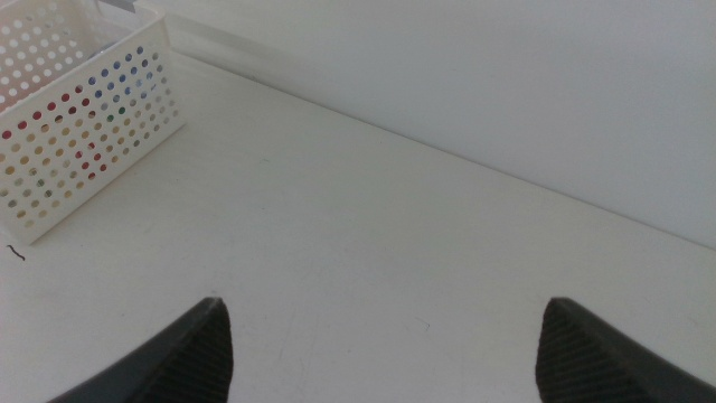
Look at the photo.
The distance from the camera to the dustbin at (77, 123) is 50.6 cm.
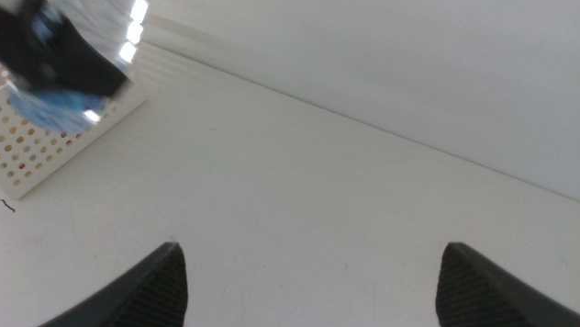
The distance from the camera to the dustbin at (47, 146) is 53.3 cm.
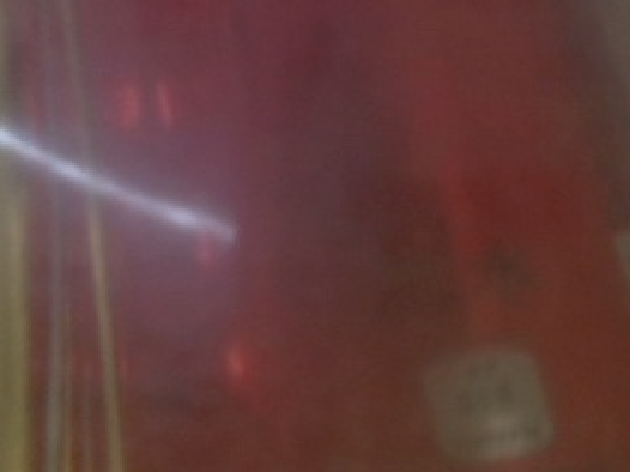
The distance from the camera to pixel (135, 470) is 10.7 cm.
